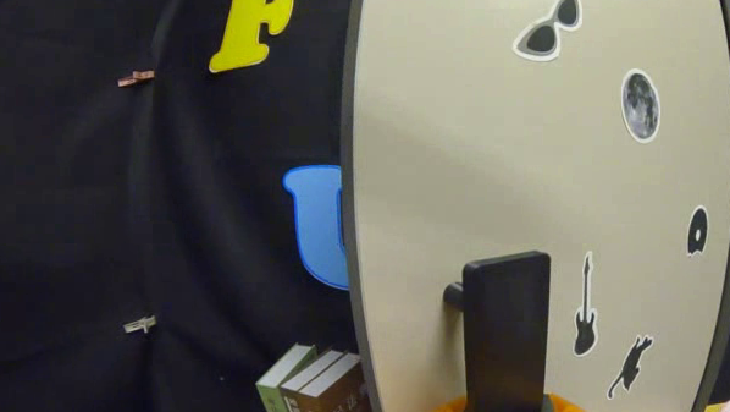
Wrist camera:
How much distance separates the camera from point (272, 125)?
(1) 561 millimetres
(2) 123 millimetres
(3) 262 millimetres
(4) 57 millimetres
(1) 561 millimetres
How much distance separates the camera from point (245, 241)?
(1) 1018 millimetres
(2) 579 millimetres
(2) 579 millimetres
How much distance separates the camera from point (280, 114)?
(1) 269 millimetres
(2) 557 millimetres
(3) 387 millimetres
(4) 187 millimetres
(2) 557 millimetres
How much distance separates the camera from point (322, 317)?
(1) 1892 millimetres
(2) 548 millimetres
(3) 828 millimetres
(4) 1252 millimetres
(2) 548 millimetres
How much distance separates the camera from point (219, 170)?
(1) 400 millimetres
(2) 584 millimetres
(2) 584 millimetres
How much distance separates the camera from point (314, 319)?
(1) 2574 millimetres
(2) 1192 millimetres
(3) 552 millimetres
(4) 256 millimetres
(3) 552 millimetres
